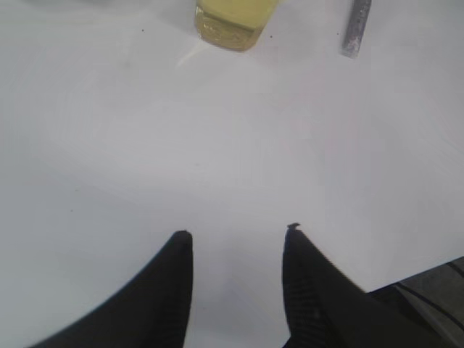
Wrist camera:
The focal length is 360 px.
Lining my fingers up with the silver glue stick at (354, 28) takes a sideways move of 11.2 centimeters to the right.
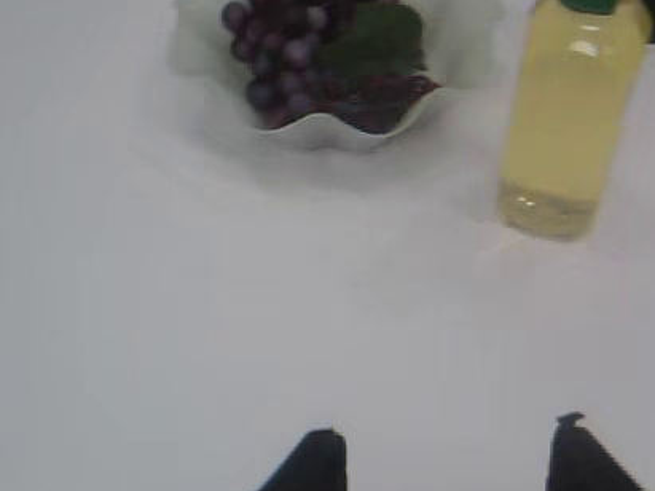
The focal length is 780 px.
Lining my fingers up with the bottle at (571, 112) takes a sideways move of 6.5 centimeters to the right.
